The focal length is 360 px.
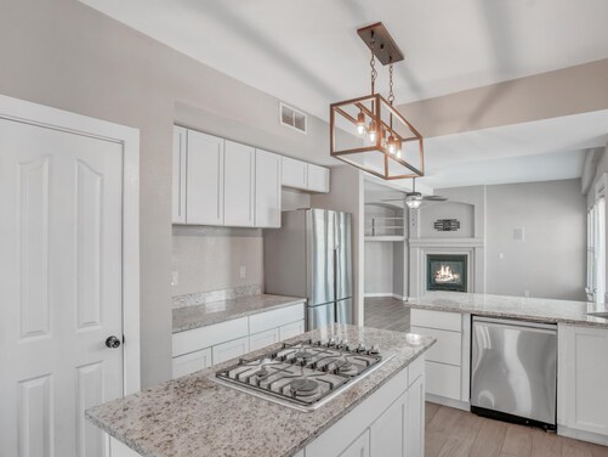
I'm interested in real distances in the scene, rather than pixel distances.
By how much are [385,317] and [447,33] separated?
561 cm

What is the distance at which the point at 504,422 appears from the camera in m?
2.78

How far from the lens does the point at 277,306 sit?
3287 millimetres

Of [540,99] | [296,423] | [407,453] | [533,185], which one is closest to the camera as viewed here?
[296,423]

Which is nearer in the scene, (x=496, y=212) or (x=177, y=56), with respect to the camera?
(x=177, y=56)

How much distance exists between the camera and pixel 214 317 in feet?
9.05

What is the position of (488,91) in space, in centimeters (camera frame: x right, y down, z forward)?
(154, -113, 292)

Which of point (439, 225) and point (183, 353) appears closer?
point (183, 353)

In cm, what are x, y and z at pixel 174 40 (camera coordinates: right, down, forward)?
(-80, -116, 230)

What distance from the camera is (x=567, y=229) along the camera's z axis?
6.73 m

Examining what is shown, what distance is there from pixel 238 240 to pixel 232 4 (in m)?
2.17

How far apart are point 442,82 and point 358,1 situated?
124 centimetres

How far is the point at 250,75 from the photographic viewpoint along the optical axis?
2.72 metres

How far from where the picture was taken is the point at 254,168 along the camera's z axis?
336cm

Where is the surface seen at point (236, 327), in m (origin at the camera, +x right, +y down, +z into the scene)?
(-0.54, 0.80, 2.89)

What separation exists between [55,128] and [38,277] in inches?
29.3

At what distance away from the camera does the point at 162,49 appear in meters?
2.31

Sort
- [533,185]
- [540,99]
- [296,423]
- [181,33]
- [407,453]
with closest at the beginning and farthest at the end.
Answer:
[296,423]
[407,453]
[181,33]
[540,99]
[533,185]

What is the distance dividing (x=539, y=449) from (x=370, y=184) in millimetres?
4706

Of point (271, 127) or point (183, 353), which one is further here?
point (271, 127)

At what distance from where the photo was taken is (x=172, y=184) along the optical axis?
2650 millimetres

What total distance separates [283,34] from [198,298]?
223 cm

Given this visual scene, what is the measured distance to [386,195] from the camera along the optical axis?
834cm
